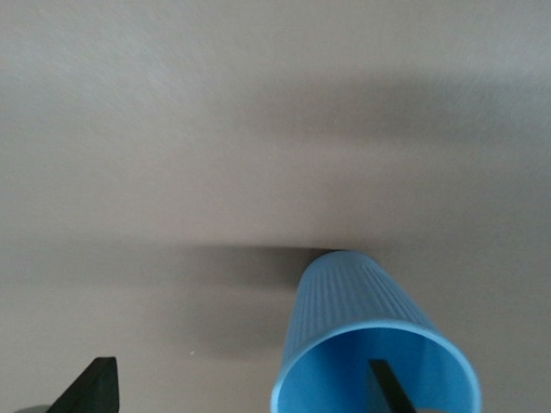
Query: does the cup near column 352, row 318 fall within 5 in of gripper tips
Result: yes
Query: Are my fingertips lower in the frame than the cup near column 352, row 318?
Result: yes
